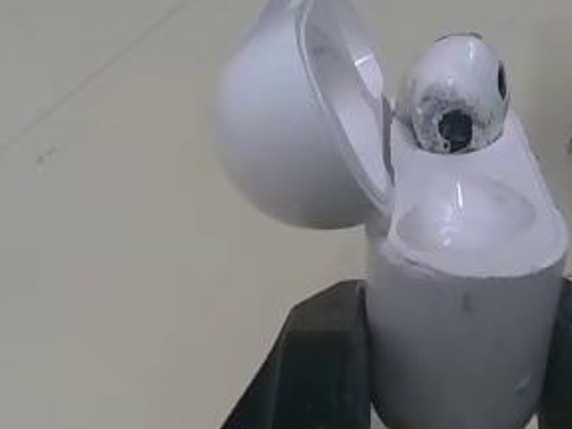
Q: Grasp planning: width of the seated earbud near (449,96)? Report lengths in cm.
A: 1.2cm
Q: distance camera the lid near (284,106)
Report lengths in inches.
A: 2.8in
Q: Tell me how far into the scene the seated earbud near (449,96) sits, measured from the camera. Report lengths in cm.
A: 8.4cm
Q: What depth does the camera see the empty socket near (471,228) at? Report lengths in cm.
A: 7.7cm
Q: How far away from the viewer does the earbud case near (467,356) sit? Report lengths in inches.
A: 3.1in
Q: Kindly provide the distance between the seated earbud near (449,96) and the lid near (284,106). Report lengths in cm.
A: 2.0cm
